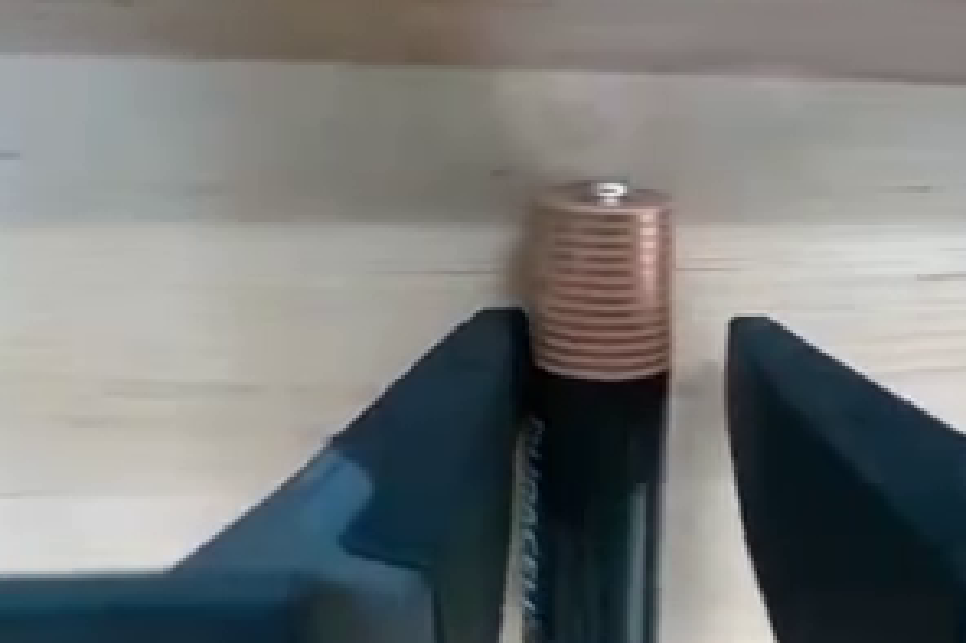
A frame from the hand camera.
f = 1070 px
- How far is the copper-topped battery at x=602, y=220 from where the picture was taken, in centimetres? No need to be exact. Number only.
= 10
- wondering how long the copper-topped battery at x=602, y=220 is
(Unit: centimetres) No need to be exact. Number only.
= 2
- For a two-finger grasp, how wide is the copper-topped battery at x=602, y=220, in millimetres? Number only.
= 13
